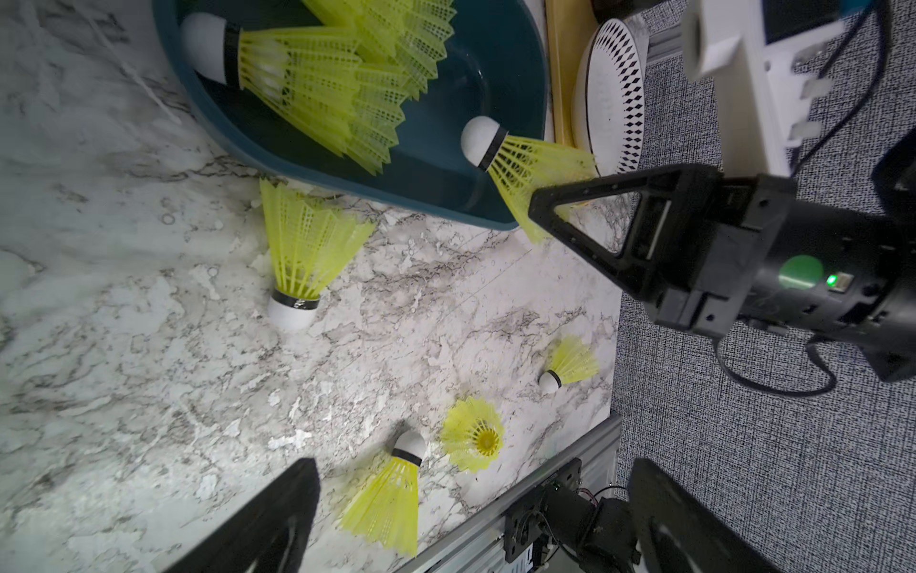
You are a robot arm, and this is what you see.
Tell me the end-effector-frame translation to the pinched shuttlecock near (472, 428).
Right by 0.006 m, down by 0.178 m, forward by 0.172 m
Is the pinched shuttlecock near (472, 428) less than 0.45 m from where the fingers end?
Yes
